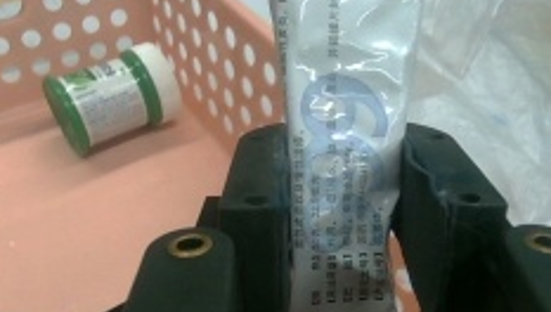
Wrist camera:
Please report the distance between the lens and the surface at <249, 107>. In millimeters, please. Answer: 232 mm
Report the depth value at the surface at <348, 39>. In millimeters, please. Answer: 86 mm
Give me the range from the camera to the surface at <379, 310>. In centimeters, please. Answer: 9.2 cm
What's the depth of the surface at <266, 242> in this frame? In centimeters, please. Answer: 7.9 cm
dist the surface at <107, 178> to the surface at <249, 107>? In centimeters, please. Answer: 8.0 cm
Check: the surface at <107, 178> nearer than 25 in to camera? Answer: yes
